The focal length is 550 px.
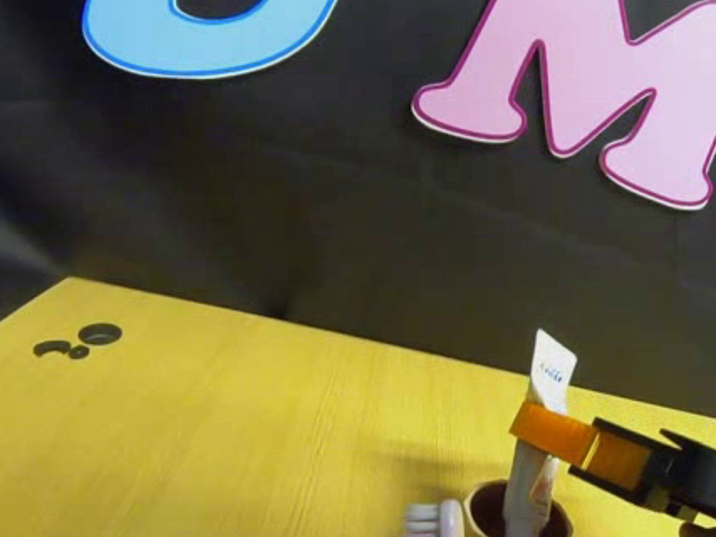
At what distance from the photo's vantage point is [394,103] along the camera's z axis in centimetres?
54.9

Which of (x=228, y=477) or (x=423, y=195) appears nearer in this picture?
(x=228, y=477)

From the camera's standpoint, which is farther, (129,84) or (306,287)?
(306,287)

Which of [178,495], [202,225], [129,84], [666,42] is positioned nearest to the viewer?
[178,495]

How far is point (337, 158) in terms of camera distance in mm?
584

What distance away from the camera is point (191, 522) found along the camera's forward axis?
13.52 inches

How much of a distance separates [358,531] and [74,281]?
564 mm

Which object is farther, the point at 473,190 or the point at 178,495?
the point at 473,190

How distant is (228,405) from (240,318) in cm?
20.0

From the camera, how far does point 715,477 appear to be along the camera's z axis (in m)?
0.166

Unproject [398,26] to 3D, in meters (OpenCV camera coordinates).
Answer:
(0.025, -0.290, 0.509)

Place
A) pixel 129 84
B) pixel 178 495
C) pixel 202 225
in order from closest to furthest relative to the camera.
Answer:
pixel 178 495 → pixel 129 84 → pixel 202 225

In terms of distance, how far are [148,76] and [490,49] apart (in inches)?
14.31

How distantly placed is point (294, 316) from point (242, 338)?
82 mm

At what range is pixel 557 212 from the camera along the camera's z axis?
581mm

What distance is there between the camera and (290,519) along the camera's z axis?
1.204ft

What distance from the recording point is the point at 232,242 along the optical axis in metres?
0.646

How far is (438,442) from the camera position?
50.2 centimetres

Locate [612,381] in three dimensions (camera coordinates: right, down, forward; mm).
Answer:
(354, 170, 672)

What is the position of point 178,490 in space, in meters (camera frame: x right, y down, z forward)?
(-0.149, 0.185, 0.374)

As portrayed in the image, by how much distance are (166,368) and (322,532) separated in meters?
0.271

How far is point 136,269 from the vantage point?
2.221ft

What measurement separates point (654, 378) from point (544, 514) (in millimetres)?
481
